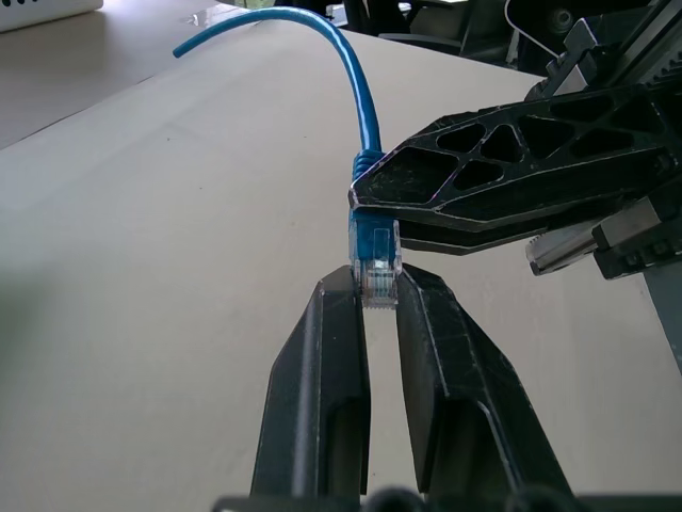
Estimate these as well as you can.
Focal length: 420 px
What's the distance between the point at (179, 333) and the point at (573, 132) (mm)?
158mm

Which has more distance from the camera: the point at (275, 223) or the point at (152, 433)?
The point at (275, 223)

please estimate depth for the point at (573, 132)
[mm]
94mm

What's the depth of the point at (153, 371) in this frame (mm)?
162mm

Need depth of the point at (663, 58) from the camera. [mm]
103mm

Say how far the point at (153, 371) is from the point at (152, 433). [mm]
25mm

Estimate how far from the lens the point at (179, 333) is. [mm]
176mm

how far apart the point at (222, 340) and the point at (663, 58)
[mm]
171mm

